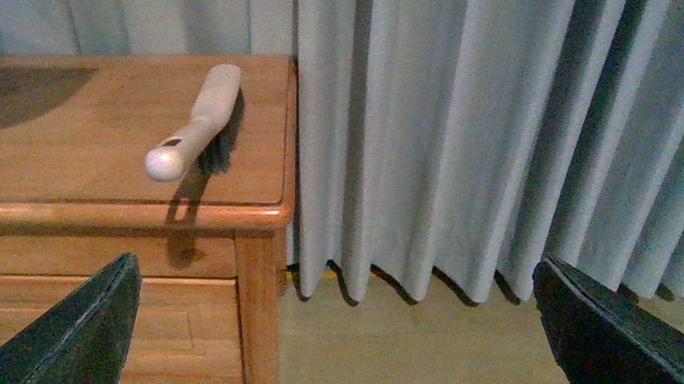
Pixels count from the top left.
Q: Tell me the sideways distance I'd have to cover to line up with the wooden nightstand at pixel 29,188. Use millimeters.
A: 261 millimeters left
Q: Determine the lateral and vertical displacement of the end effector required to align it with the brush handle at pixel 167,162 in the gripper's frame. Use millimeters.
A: 90 millimeters left and 87 millimeters down
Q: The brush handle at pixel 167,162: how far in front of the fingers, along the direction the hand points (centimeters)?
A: 19.5 centimeters
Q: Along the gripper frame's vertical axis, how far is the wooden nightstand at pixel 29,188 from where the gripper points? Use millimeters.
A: 182 millimeters down
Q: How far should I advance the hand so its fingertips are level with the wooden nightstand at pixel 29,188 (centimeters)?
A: 31.0 centimeters
